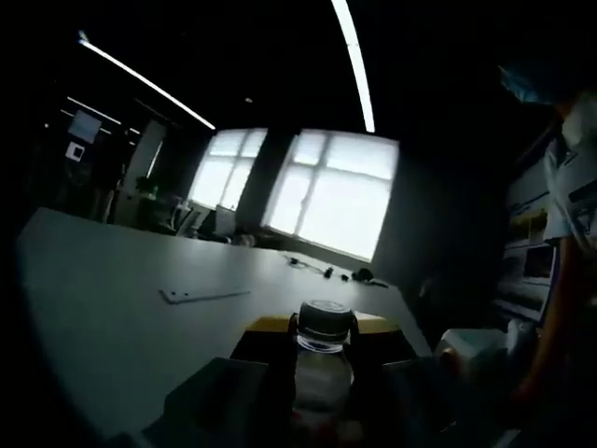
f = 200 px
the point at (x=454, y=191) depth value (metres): 2.1
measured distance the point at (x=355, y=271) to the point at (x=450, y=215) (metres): 1.4
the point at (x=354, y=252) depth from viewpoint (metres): 2.5
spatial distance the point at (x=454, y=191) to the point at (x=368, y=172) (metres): 1.2
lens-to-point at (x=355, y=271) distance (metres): 2.4
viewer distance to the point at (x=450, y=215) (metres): 2.1
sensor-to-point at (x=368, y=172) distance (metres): 2.7
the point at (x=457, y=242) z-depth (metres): 2.0
